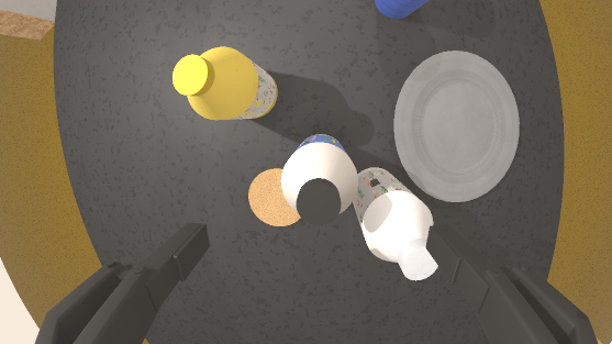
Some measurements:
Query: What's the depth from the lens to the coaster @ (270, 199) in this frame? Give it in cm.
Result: Depth: 35.9 centimetres.
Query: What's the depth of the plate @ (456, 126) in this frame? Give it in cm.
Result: Depth: 32.0 centimetres.
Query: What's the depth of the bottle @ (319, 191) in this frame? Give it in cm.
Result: Depth: 16.6 centimetres.
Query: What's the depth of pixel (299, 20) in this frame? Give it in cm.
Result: Depth: 30.7 centimetres.
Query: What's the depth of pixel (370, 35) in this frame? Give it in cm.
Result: Depth: 30.6 centimetres.
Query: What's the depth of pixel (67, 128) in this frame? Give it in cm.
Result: Depth: 36.5 centimetres.
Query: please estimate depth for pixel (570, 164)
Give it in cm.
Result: The depth is 87.0 centimetres.
